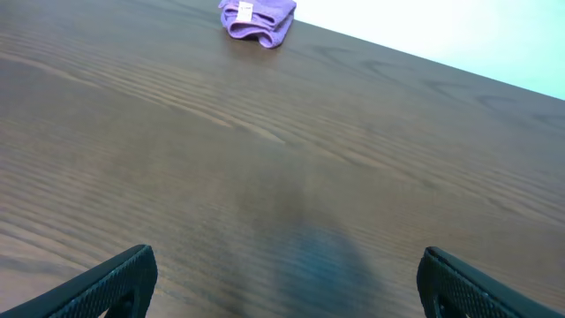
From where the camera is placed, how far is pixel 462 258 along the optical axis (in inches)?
10.43

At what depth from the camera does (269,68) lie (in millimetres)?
424

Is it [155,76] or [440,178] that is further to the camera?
[155,76]

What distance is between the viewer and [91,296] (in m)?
0.07

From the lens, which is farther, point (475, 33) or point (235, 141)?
point (475, 33)

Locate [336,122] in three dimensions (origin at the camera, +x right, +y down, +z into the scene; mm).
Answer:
(67, -48, 367)

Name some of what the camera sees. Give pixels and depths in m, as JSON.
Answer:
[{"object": "folded purple cloth", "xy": [257, 20], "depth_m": 0.428}]

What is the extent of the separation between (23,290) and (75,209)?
0.200 feet

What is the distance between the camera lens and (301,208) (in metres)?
0.27

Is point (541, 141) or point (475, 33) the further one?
point (475, 33)

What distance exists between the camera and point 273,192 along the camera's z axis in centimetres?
27.5

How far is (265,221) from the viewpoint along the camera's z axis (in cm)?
25.2

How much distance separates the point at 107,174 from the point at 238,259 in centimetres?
14.0

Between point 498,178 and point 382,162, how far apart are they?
15.6 centimetres

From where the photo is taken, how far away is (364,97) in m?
0.42

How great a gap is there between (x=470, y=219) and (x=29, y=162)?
425 mm

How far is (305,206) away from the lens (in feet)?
0.89

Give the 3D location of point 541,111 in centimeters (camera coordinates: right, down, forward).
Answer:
(46.0, -8.6, 50.7)
